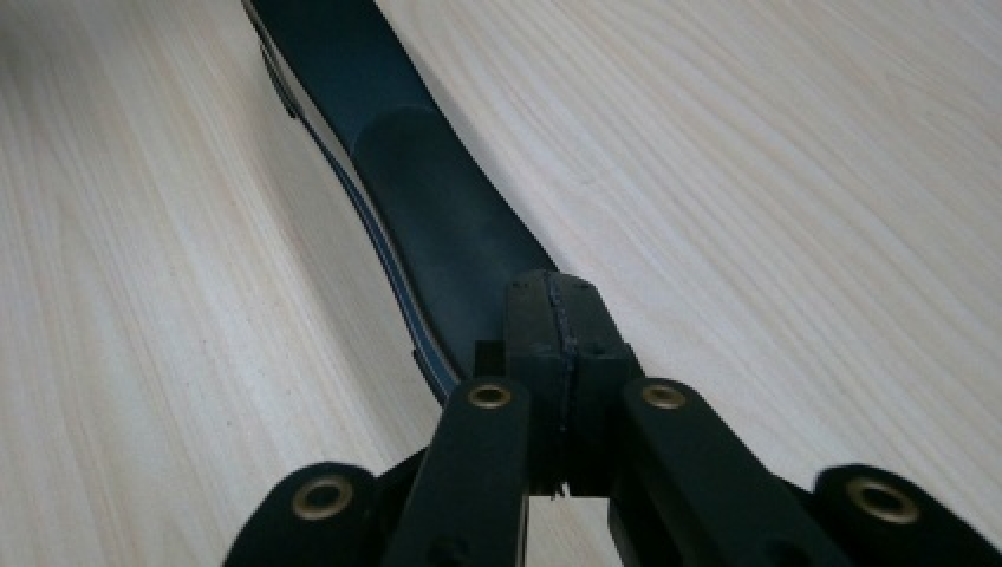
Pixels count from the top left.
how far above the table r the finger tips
90 millimeters.
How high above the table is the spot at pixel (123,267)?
0 millimeters.
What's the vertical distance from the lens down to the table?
198 millimeters.
